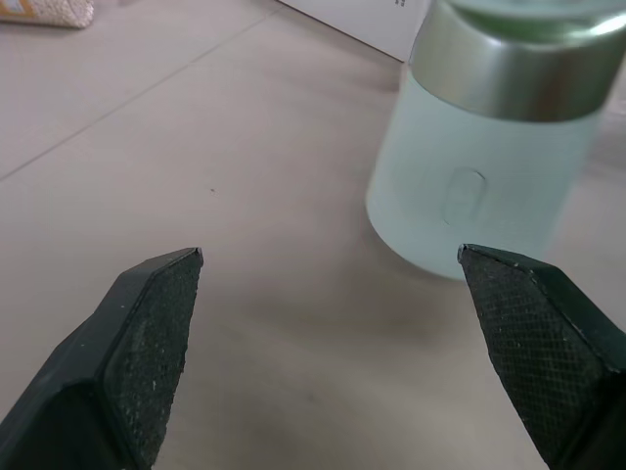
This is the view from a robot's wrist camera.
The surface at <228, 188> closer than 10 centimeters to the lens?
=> No
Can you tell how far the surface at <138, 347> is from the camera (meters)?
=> Around 0.064 meters
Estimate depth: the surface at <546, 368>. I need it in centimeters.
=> Around 6.8 centimeters
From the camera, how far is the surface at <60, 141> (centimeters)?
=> Around 25.1 centimeters
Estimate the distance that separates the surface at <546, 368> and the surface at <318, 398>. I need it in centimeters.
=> Around 8.4 centimeters
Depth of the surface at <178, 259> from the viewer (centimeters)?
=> Around 8.6 centimeters
